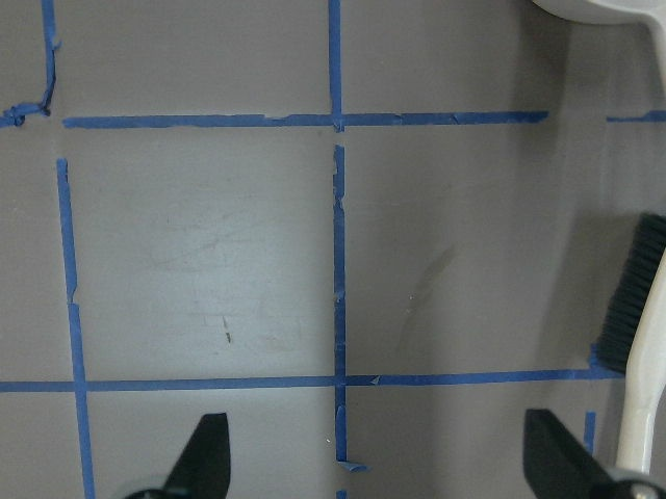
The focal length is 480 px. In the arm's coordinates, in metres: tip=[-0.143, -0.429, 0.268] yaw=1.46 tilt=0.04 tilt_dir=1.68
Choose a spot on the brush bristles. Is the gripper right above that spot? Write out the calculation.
Brush bristles: pixel (630, 311)
Where the gripper would land: (340, 282)
Error right in the picture ≈ 0.267 m
Error up in the picture ≈ -0.035 m
Picture right, in the arm's axes = (cos(yaw), sin(yaw)) = (cos(1.46), sin(1.46)) = (0.111, 0.994)
Picture up, in the arm's axes = (-sin(yaw), cos(yaw)) = (-0.994, 0.111)
Move = error right * picture right + error up * picture up = 0.267 * (0.111, 0.994) + (-0.035) * (-0.994, 0.111) = (0.064, 0.262) m
Goal = tip + move = (-0.143, -0.429) + (0.064, 0.262) = (-0.079, -0.167) m
Distance to move = sqrt(0.064^2 + 0.262^2) = 0.270 m
Lined up (within 0.02 m)? 0.270 >= 0.02, so no
